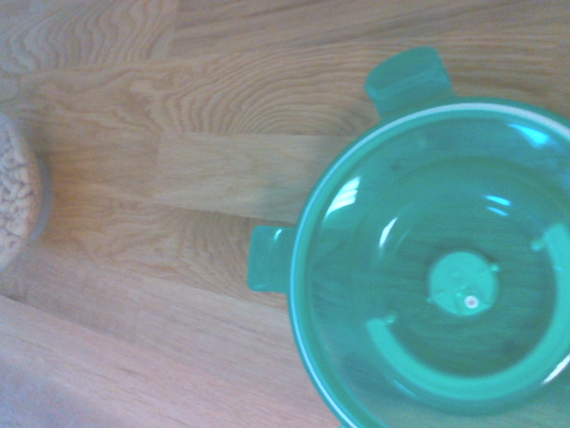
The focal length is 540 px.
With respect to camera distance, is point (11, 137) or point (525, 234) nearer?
point (525, 234)

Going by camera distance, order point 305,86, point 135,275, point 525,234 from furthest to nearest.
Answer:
point 135,275, point 305,86, point 525,234

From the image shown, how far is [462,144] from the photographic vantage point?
243mm

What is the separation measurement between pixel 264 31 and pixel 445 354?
21.1 centimetres

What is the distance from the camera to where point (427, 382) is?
0.255 metres

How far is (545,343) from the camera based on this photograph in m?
0.229

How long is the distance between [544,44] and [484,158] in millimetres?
55

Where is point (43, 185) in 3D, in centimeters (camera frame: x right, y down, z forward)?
(-19.8, -1.9, 44.4)

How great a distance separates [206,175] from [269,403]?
0.145 meters

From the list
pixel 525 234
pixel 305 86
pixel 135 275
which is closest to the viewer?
pixel 525 234

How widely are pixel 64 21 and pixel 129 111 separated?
0.404 ft

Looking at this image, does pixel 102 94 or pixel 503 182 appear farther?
pixel 102 94

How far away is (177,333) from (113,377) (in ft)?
0.245

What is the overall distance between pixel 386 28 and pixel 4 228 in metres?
0.309

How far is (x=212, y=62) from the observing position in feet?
1.161

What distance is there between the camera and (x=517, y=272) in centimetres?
23.7

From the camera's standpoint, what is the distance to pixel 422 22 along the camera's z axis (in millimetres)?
272

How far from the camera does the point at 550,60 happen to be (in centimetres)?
23.6

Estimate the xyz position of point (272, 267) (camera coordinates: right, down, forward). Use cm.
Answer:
(-0.7, 3.0, 28.1)

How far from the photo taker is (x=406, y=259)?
266 mm

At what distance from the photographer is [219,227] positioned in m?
0.341

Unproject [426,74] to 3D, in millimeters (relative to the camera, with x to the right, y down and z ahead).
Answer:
(64, -61, 247)

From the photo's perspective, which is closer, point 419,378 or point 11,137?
point 419,378
